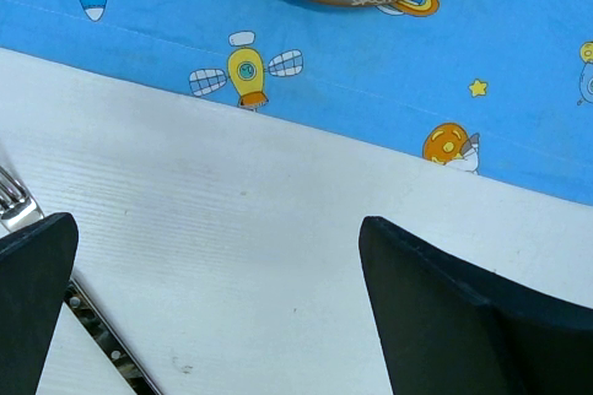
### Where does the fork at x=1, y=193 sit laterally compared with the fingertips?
left 13.5 cm

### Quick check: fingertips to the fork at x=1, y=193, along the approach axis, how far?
8.8 cm

